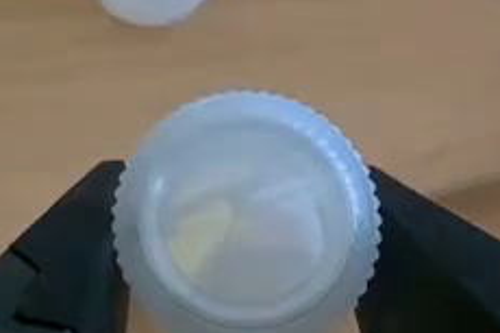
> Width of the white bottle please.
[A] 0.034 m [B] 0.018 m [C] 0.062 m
A
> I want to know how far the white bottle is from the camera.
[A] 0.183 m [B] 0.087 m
B
